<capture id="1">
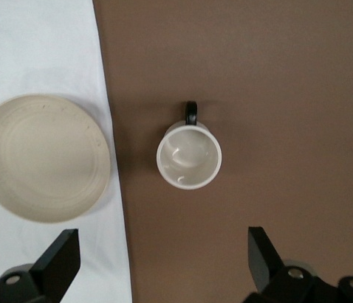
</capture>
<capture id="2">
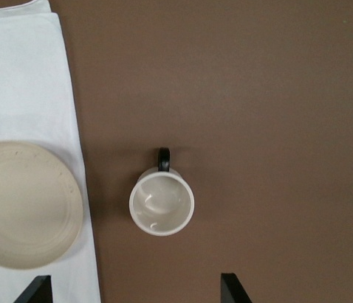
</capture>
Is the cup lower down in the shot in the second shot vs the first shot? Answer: yes
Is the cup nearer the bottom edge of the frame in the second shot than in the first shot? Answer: yes
